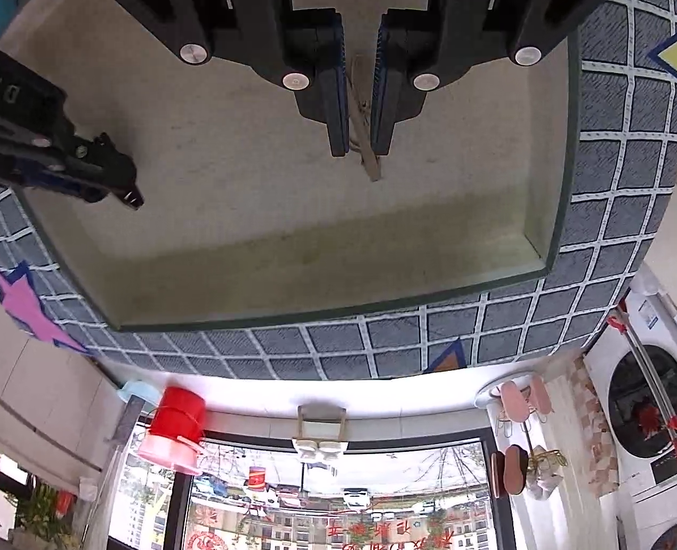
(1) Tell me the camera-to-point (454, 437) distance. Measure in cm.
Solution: Close to 159.8 cm.
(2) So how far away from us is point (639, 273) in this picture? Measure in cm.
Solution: Point (639, 273) sits about 71.6 cm away.
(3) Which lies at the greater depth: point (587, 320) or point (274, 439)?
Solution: Point (274, 439) is the farther one.
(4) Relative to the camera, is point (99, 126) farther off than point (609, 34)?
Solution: Yes.
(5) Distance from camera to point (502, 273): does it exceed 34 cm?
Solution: No.
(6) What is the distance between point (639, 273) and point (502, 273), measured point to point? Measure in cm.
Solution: Close to 102.8 cm.
